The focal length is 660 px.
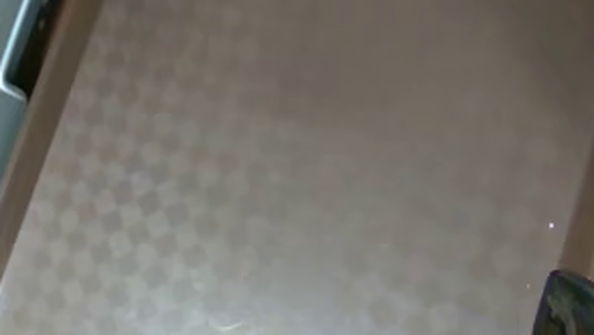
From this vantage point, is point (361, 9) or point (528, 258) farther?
point (361, 9)

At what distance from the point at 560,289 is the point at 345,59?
25.6 cm

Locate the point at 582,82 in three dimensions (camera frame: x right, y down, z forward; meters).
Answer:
(0.130, -0.040, 0.320)

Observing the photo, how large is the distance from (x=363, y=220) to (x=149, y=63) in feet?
0.48

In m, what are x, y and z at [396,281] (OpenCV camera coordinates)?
(0.045, 0.052, 0.329)

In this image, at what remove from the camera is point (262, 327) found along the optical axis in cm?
34.0

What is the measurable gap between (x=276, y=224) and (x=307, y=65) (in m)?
0.08

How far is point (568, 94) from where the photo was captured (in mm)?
321

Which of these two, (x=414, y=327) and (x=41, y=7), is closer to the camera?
(x=414, y=327)

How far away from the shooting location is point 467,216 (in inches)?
12.79

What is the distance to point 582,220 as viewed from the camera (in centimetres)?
31.4

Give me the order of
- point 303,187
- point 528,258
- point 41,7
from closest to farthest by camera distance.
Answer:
point 528,258 < point 303,187 < point 41,7

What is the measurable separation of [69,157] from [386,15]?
195mm

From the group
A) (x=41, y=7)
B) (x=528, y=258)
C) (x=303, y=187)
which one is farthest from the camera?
(x=41, y=7)

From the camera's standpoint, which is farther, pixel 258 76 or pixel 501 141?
pixel 258 76

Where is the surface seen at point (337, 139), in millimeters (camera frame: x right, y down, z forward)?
(19, -15, 341)

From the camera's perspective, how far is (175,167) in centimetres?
35.8

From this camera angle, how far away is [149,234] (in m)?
0.36

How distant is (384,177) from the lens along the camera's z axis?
1.097 ft

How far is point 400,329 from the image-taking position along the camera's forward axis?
1.071 feet

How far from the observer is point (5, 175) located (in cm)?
37.2

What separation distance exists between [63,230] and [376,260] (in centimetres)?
17.4

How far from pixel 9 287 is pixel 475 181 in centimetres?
26.2
